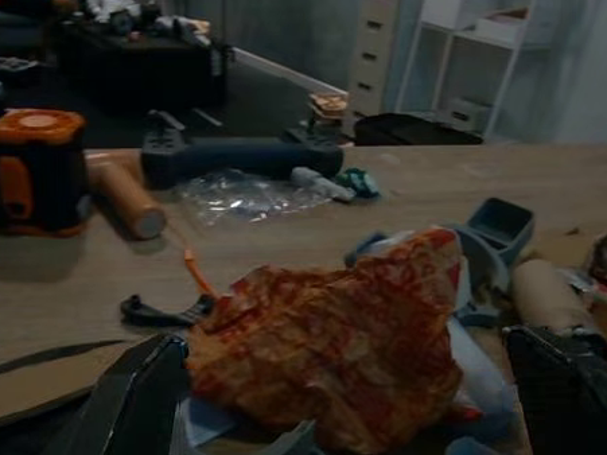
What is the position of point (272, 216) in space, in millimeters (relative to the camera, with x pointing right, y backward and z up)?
(-29, -521, 10)

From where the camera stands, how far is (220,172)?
0.561 meters

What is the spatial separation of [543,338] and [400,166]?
1.913ft

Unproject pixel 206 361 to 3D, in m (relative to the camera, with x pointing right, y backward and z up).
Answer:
(-0.052, -0.295, -0.072)

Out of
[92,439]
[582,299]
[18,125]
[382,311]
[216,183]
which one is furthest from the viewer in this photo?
[216,183]

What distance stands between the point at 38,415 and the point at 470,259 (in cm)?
30.9

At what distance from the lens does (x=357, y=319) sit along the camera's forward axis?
287 mm

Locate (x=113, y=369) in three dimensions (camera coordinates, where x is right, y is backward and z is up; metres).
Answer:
(-0.030, -0.087, -0.023)

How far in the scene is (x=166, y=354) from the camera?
9.5 cm

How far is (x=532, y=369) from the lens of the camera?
0.098 meters

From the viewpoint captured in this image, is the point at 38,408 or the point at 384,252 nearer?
the point at 38,408

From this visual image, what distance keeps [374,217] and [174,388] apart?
1.475 feet

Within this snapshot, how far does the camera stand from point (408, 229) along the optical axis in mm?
517

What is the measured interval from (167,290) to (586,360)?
1.132 feet

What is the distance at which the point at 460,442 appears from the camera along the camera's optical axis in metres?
0.257

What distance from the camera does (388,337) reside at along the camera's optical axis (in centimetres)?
28.4

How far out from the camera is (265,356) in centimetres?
28.1

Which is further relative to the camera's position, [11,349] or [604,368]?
[11,349]

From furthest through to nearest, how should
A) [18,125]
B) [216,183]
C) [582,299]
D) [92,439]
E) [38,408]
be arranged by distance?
[216,183]
[18,125]
[582,299]
[38,408]
[92,439]

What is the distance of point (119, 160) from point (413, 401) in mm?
370

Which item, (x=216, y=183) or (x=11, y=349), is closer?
(x=11, y=349)

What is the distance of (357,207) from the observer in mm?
555

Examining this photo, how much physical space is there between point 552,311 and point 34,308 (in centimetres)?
33.5
